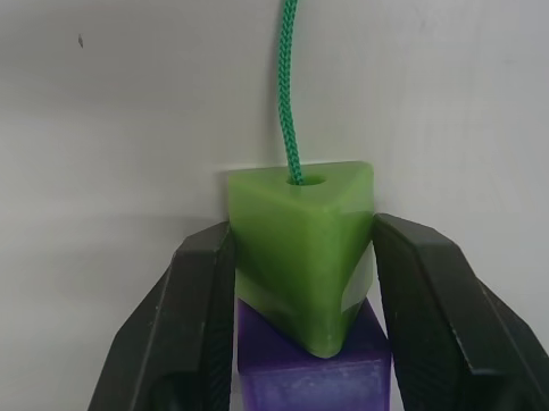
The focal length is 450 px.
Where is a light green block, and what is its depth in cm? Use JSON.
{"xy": [304, 236], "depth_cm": 8.0}
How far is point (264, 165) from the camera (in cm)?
10.2
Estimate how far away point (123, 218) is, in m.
0.10
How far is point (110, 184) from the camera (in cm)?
10.2
